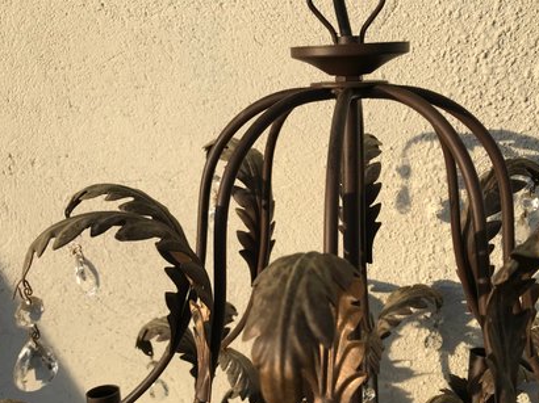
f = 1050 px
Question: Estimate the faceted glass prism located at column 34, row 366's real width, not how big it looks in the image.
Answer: 3.3 centimeters

